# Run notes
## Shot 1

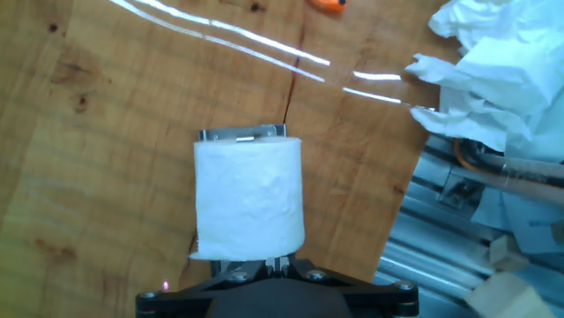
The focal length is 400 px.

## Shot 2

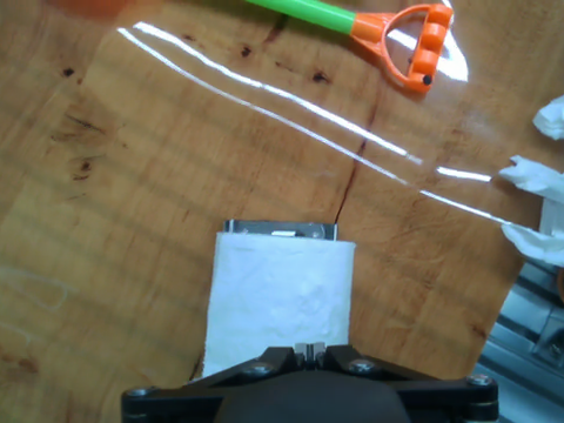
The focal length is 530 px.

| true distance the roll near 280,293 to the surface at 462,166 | 22.6 cm. |
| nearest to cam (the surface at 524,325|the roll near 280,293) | The roll near 280,293. |
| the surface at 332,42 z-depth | 49.8 cm. |
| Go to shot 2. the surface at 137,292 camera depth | 49.1 cm. |
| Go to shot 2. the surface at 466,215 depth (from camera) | 47.6 cm. |
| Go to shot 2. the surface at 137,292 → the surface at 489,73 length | 38.1 cm. |
